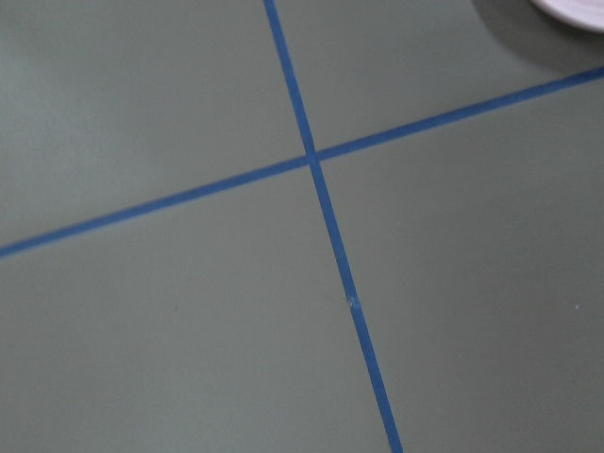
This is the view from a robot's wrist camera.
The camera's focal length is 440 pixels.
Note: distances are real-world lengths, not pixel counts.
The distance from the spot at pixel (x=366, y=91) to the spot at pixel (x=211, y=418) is 13.1 in.
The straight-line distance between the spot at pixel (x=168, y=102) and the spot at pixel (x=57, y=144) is 4.6 in.
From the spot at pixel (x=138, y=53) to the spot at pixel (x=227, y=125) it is 4.5 in.
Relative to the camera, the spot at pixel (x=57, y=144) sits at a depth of 16.8 in.
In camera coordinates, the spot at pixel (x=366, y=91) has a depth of 16.0 in.
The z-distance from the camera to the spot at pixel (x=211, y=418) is 15.8 in.
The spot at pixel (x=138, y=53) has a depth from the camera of 16.7 in.
